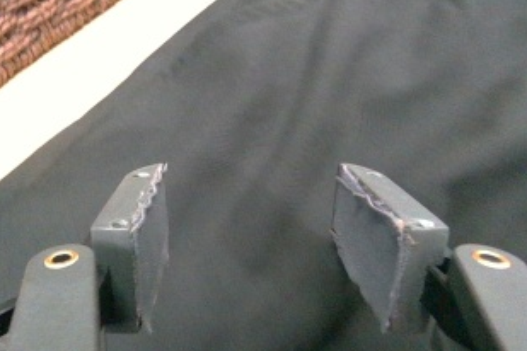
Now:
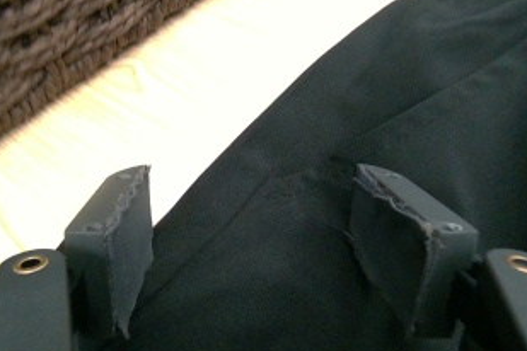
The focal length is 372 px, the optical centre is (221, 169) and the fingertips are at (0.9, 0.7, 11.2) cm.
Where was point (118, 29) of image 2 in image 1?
[84, 2]
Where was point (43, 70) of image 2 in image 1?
[38, 29]
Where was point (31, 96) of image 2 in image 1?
[32, 46]
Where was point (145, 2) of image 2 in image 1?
out of view
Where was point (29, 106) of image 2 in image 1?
[31, 53]
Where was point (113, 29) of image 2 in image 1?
[81, 2]
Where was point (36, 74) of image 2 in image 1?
[34, 31]
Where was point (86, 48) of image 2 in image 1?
[64, 15]
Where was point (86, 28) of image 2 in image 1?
[62, 2]
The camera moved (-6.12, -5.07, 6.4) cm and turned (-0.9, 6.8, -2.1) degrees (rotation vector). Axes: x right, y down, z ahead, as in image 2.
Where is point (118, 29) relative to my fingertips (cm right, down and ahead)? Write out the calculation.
Same point in image 1: (84, 2)
Lens distortion: small
Corrected for the turn = (84, 2) rotated by (0.9, -6.8, 2.1) degrees = (37, -20)
Parallax in x = 37 - 118 = -81 px
Pixels from centre = 37 - 221 = -184 px
Depth = (focal length · move right - pixels from centre · move ahead) / parallax = (372 · (-6.12) - (-184) · 6.4) / (-81) = (-2276.64 - (-1177.6)) / (-81) = -1099.04 / (-81) = 13.6 cm
Right of the camera = (x - centre x) · depth / focal length = (118 - 221) · 13.6 / 372 = -3.8 cm
Down from the camera = (y - centre y) · depth / focal length = (29 - 169) · 13.6 / 372 = -5.1 cm
From the fingertips = (right, down, depth) - fingertips = (-3.8, -5.1, 13.6) - (0.9, 0.7, 11.2) = (-4.7, -5.8, 2.4) cm
Is that point where the fingertips would close? no
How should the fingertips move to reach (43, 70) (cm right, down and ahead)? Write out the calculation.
Same point in image 1: (38, 29)
Lens distortion: small
Corrected for the turn = (38, 29) rotated by (0.9, -6.8, 2.1) degrees = (-16, 4)
Parallax in y = 4 - 70 = -66 px
Pixels from centre = 4 - 169 = -165 px
Depth = (focal length · move down - pixels from centre · move ahead) / parallax = (372 · (-5.07) - (-165) · 6.4) / (-66) = (-1886.04 - (-1056)) / (-66) = -830.04 / (-66) = 12.6 cm
Right of the camera = (x - centre x) · depth / focal length = (43 - 221) · 12.6 / 372 = -6.0 cm
Down from the camera = (y - centre y) · depth / focal length = (70 - 169) · 12.6 / 372 = -3.4 cm
From the fingertips = (right, down, depth) - fingertips = (-6.0, -3.4, 12.6) - (0.9, 0.7, 11.2) = (-6.9, -4.1, 1.4) cm
Is that point where the fingertips would close? no
